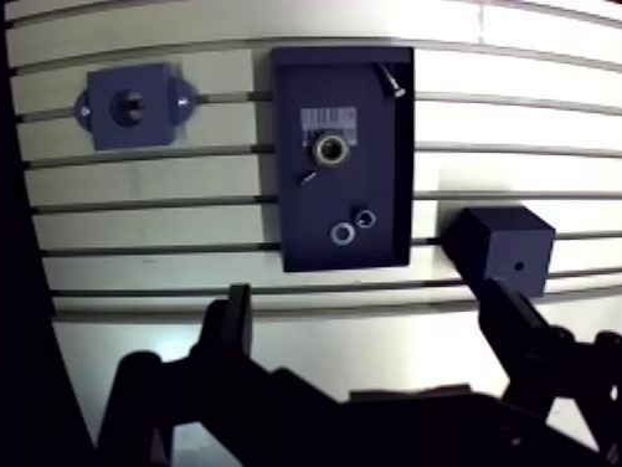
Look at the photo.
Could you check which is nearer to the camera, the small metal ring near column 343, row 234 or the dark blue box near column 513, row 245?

The dark blue box, it seems.

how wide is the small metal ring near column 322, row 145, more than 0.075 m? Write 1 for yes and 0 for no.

0

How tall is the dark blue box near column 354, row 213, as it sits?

It's 0.032 m tall.

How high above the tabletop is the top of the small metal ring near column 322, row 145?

It reaches 0.019 m.

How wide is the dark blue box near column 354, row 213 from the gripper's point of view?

My estimate is 0.125 m.

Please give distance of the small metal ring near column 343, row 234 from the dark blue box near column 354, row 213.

Best guess: 0.024 m.

